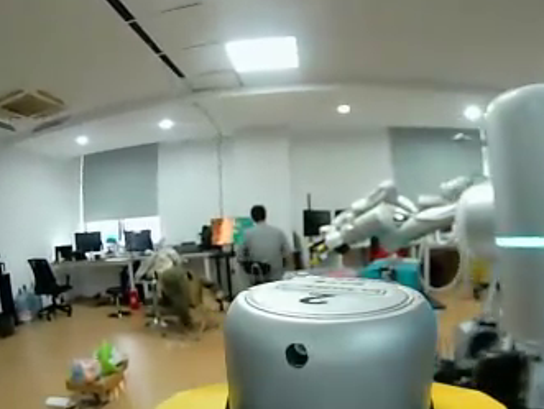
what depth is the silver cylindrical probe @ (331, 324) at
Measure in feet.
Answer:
Roughly 0.2 ft from the viewpoint.
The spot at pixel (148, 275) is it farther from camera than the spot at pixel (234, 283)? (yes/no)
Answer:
No.
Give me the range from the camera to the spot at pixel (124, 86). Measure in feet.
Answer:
About 11.0 ft from the camera.
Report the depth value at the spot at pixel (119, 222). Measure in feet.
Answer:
Looks like 16.4 ft.
